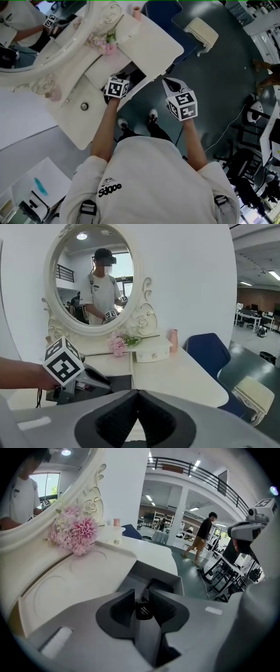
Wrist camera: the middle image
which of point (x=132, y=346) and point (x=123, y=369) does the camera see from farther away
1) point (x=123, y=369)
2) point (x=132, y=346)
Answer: 2
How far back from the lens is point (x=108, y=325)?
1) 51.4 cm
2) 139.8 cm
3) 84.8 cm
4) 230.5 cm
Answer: 1
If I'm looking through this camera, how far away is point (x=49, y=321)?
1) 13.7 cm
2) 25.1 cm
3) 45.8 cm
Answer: 3
